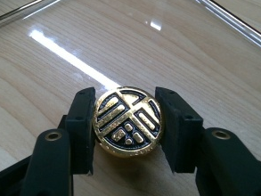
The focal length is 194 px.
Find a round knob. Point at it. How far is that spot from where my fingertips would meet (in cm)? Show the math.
Where the fingertips would meet: pixel (123, 100), depth ≈ 11.2 cm
Round knob: pixel (127, 120), depth ≈ 8.1 cm
Forward = object depth - fingertip depth = 8.1 - 11.2 = -3.1 cm
Right of the fingertips ≈ -0.1 cm
Down from the fingertips ≈ 0.7 cm
Total distance = √(forward² + right² + down²) = √((-3.1)² + (-0.1)² + 0.7²) = 3.2 cm
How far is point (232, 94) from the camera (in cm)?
12.5
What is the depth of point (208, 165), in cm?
6.3
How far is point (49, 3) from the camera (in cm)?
16.2
